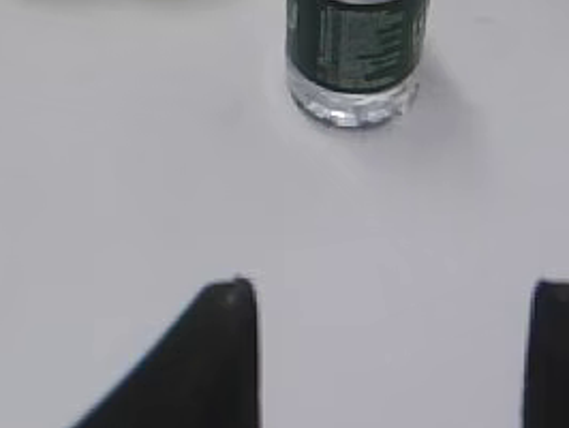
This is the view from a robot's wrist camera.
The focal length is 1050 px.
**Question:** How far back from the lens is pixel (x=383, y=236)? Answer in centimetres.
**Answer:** 41.5 centimetres

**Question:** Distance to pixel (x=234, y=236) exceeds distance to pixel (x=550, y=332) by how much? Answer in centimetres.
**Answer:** 31.2 centimetres

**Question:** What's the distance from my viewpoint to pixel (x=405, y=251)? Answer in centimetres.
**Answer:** 41.1 centimetres

